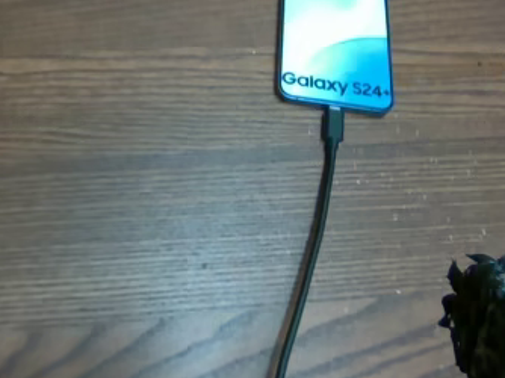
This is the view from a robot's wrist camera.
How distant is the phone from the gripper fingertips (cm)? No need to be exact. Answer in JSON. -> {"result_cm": 27}
